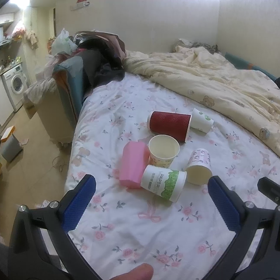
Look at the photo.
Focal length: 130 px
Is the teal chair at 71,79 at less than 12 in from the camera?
no
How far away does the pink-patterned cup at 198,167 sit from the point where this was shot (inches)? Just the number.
10.3
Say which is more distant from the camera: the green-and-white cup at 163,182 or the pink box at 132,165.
pink box
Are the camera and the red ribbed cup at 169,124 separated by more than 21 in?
no
